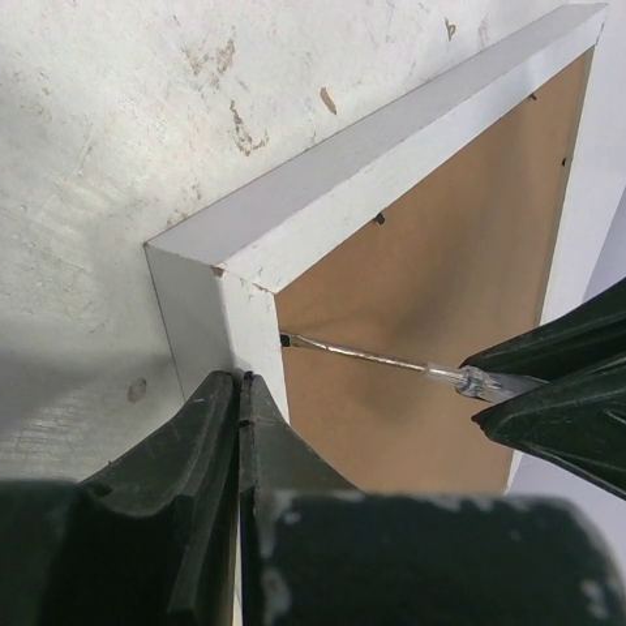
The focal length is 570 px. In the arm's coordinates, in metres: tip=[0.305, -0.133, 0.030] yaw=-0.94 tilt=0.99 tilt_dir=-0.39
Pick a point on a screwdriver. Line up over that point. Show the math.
Screwdriver: pixel (493, 387)
Where the gripper would land: (179, 359)
Offset right in the picture ≈ 0.082 m
Offset up in the picture ≈ -0.024 m
Picture right, in the arm's axes = (cos(yaw), sin(yaw)) = (cos(-0.94), sin(-0.94)) = (0.590, -0.808)
Picture up, in the arm's axes = (-sin(yaw), cos(yaw)) = (0.808, 0.590)
Move = offset right × picture right + offset up × picture up = 0.082 × (0.590, -0.808) + (-0.024) × (0.808, 0.590) = (0.029, -0.080) m
Target = tip + move = (0.305, -0.133) + (0.029, -0.080) = (0.334, -0.213) m
Distance to move = √(0.029² + (-0.080)²) = 0.085 m
Lined up before the move (within 0.02 m)? 0.085 ≥ 0.02, so no
